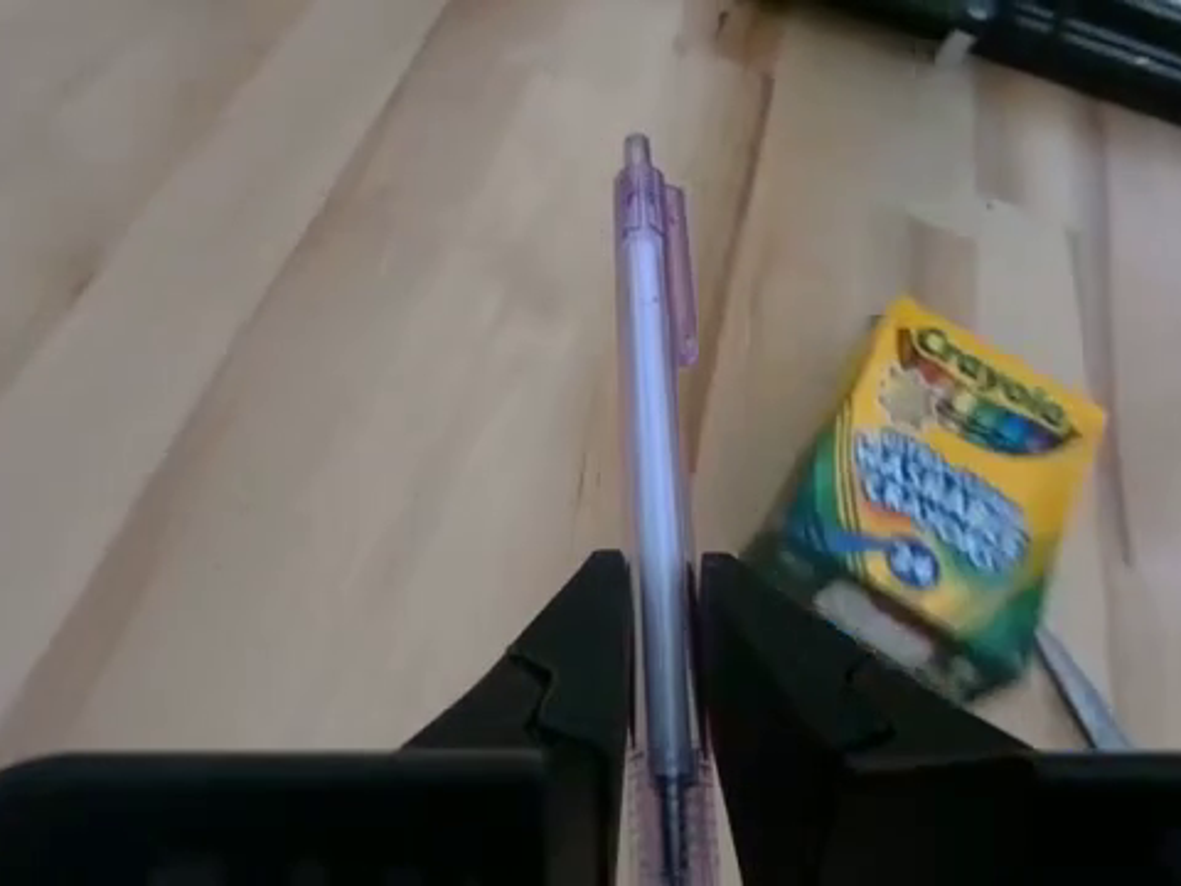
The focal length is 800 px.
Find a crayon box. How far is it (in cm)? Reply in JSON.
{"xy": [933, 503], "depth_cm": 21.8}
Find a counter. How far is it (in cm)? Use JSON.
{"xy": [185, 370], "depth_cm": 22.2}
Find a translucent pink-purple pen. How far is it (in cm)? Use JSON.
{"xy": [648, 468], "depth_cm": 12.0}
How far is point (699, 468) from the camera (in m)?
0.239
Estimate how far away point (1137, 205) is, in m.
0.344
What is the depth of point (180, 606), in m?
0.192
